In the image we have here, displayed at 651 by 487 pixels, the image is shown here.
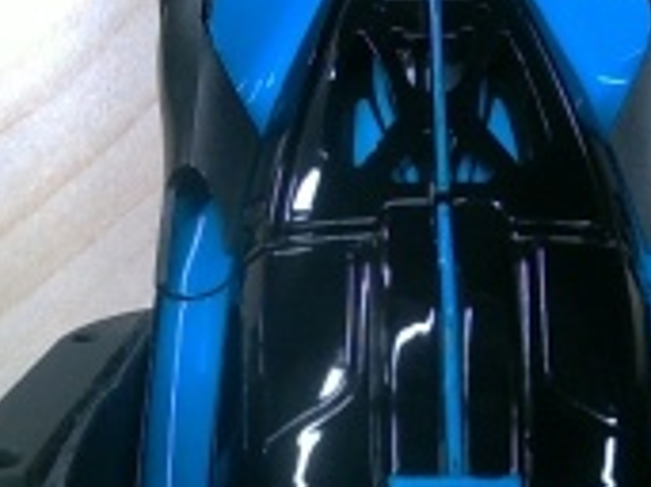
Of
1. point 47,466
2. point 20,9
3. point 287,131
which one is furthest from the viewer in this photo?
point 20,9

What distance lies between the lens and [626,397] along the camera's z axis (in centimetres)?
7.6

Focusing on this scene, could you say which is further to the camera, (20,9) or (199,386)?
(20,9)

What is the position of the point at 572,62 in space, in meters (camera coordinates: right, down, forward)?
(0.027, -0.019, 0.090)

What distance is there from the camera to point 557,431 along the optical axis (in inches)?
2.92

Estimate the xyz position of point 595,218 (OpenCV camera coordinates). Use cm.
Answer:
(2.7, -0.2, 8.3)

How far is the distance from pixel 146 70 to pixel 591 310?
8.5 cm

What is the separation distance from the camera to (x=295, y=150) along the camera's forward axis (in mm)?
87

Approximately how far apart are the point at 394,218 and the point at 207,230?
0.021 meters

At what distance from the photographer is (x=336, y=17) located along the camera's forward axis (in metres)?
0.093

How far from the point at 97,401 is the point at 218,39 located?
0.145 ft

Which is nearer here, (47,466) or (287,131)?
(47,466)

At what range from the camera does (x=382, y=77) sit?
8.9 cm

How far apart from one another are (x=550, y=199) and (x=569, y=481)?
28 millimetres

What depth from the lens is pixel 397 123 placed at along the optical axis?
86mm

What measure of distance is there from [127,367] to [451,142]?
1.56 inches

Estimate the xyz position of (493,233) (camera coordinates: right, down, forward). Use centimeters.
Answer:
(1.6, -0.1, 8.0)

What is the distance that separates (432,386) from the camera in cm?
7.4

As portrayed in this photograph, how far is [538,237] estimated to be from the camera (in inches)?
3.17

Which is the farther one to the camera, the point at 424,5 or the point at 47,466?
the point at 424,5

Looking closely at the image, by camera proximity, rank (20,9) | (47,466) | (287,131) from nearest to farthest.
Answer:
(47,466) < (287,131) < (20,9)

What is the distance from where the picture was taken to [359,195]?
0.083m
